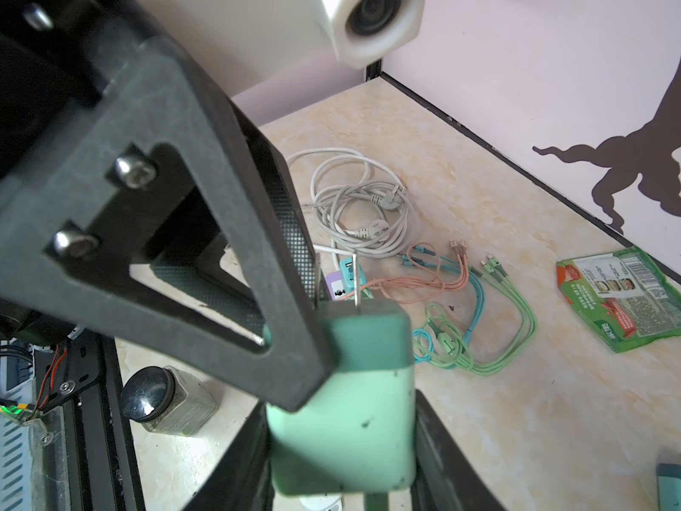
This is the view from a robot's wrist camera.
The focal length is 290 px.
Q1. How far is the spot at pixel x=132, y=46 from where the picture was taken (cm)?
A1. 5.7 centimetres

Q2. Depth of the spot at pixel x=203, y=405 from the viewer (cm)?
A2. 32.2 centimetres

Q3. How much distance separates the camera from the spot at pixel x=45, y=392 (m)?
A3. 0.360 metres

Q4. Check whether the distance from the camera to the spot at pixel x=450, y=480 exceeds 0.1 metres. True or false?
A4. False

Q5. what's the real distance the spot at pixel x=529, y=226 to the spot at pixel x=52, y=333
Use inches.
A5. 27.4 inches

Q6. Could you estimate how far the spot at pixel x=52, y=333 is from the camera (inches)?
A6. 14.4 inches

